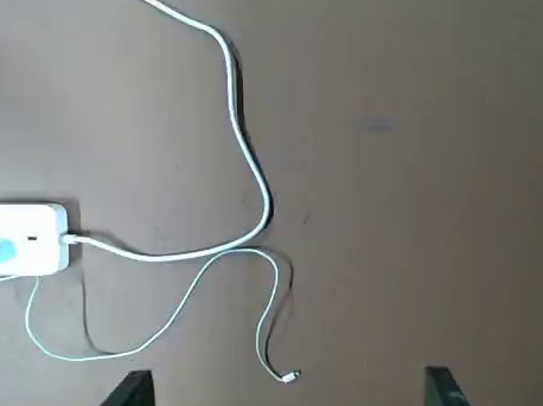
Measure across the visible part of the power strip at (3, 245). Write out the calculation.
True span ≈ 8.9 cm
Edges: (3, 204), (3, 275)
Apparent span = 275 - 204 = 71 px
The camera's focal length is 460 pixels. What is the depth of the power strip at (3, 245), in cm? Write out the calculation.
Depth = focal length * true span / apparent span = 460 * 8.9 / 71 = 57.7 cm
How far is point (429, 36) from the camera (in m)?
0.588
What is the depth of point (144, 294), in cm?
60.3
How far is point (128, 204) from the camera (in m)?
0.592
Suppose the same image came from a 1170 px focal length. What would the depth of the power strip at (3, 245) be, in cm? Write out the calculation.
Depth = focal length * true span / apparent span = 1170 * 8.9 / 71 = 146.7 cm
